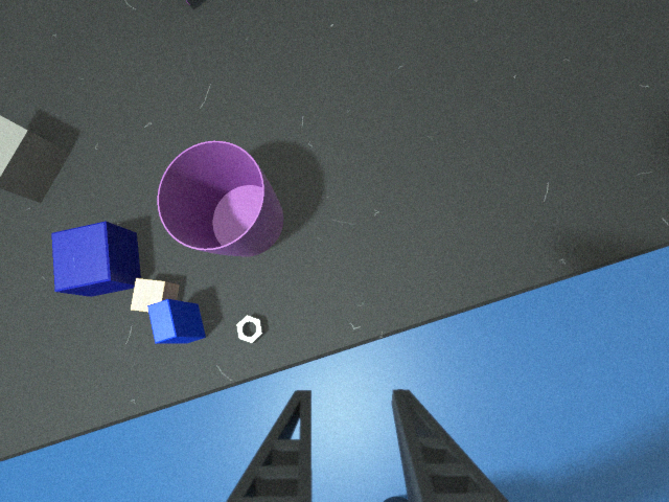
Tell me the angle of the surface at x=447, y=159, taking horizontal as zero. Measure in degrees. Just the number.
0

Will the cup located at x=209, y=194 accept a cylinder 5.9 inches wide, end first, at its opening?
No.

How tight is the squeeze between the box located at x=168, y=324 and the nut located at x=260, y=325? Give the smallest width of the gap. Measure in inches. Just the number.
1.2

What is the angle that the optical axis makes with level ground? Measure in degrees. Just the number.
76

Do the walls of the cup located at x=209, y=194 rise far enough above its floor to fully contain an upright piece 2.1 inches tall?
Yes.

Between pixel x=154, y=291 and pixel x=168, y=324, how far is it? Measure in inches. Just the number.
1.9

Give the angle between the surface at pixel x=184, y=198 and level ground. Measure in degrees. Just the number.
84

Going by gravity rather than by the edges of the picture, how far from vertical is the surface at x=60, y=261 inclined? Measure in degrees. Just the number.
89

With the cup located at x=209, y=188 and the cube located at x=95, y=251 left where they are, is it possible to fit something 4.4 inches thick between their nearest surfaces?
No.

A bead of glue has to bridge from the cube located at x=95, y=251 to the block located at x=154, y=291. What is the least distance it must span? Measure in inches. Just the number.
0.3

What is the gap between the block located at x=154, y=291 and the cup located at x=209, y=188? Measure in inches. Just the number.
1.8

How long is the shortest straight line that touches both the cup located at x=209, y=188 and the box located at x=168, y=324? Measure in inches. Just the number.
1.7

